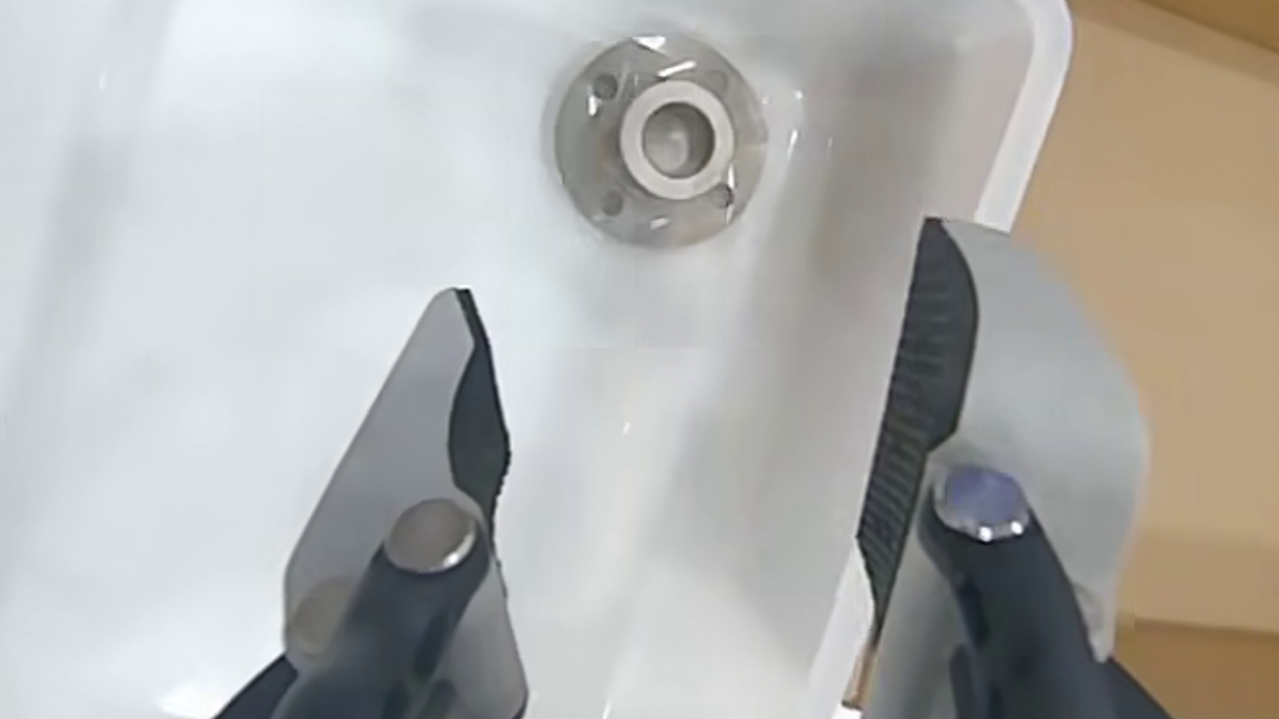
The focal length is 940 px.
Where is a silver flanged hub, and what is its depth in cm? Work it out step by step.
Pixel: (659, 135)
Edges: (660, 34), (660, 247)
Apparent span = 247 − 34 = 213 px
Actual span ≈ 5.9 cm
Depth = focal length × actual span ÷ apparent span = 940 × 5.9 ÷ 213 = 26.0 cm
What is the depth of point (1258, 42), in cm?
31.3
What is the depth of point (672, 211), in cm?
25.8
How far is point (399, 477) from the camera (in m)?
0.093
